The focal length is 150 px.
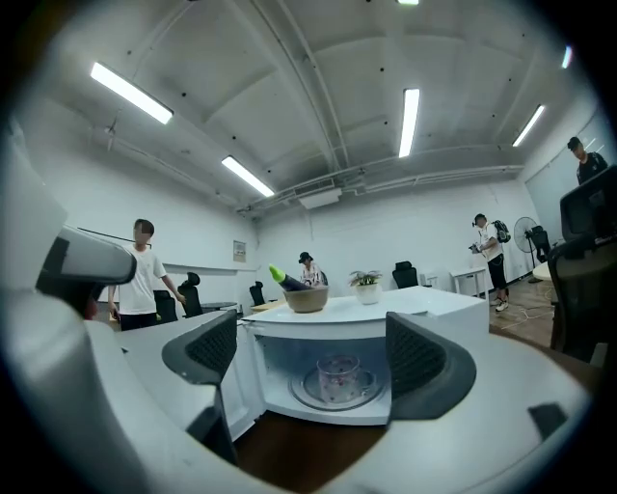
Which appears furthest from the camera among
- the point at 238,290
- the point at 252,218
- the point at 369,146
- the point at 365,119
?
the point at 252,218

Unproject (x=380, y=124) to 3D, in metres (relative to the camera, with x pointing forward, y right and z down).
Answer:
(2.202, 1.392, -2.333)

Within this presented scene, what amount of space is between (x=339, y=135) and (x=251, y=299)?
454.7 cm

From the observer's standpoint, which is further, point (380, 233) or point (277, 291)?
point (277, 291)

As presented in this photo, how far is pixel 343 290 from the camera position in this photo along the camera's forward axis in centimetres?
330.5

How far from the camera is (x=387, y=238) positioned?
3.106 metres

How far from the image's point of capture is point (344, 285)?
130.74 inches

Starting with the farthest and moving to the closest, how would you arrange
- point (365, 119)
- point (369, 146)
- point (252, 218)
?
point (252, 218) → point (369, 146) → point (365, 119)

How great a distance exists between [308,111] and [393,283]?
11.836 ft

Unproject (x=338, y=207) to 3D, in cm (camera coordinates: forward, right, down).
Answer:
(368.4, 78.1, -95.8)

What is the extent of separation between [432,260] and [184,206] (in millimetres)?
5433

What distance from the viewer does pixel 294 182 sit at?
142.52 inches

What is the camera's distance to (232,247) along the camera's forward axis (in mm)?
3652

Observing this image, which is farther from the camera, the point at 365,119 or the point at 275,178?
the point at 275,178

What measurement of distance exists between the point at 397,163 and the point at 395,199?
0.920 metres

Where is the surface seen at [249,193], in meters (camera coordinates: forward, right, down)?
(3.585, -1.568, -1.356)

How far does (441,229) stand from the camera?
262.3 centimetres

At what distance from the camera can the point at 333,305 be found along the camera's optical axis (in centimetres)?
36.4

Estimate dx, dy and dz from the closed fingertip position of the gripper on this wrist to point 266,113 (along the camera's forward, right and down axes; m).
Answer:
(1.685, -0.655, -2.120)

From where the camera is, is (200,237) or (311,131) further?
(200,237)

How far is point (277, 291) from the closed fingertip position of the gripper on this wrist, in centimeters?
423.5

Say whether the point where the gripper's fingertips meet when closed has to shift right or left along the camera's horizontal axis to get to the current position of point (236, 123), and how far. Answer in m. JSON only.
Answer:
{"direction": "left", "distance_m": 1.163}

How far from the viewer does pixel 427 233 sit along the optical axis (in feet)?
9.012

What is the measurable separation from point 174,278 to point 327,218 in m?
3.664

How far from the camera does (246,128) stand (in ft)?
6.469

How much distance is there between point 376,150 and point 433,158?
5.290ft

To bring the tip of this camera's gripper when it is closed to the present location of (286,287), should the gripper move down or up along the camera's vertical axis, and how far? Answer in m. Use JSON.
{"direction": "down", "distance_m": 0.038}
